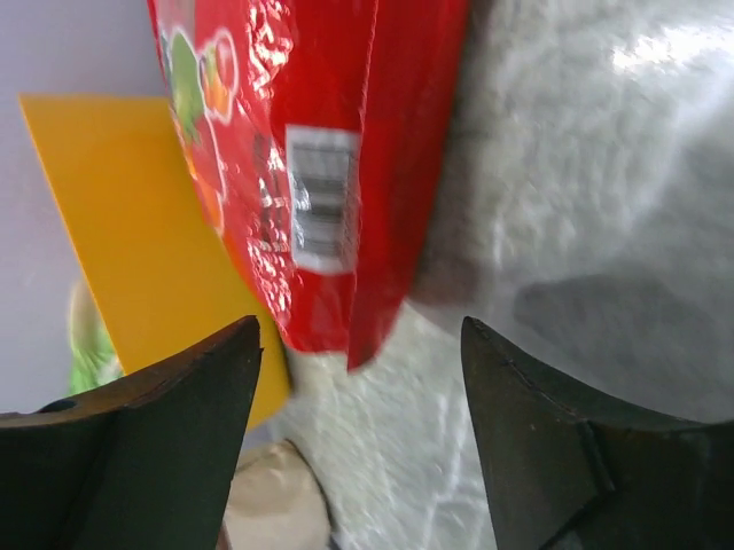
(1) nearer the camera? pixel (568,230) or pixel (278,229)
Solution: Pixel (568,230).
(2) Camera distance of pixel (578,194)? In metres, please.
Solution: About 0.119 m.
(3) What's the range from the camera to pixel (148,402)? In metres, please.
Solution: About 0.078 m.
